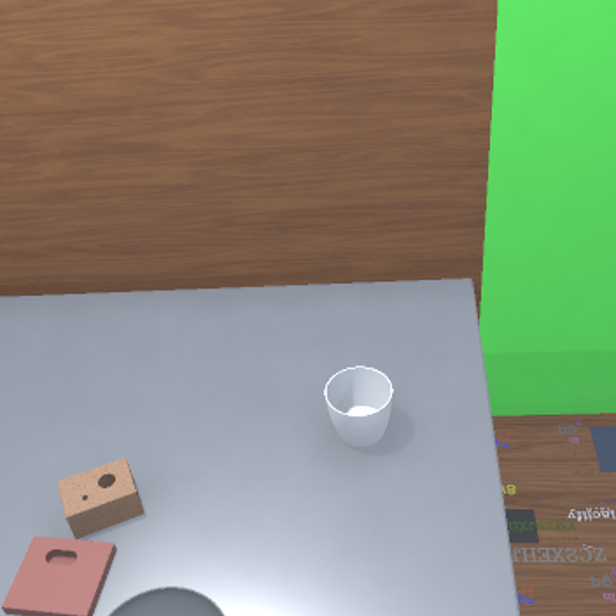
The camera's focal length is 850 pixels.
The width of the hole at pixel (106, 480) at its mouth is 1.5 centimetres.
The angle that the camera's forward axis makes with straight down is 49 deg.
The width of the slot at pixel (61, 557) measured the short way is 1.3 centimetres.
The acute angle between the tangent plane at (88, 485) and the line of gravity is 90 deg.
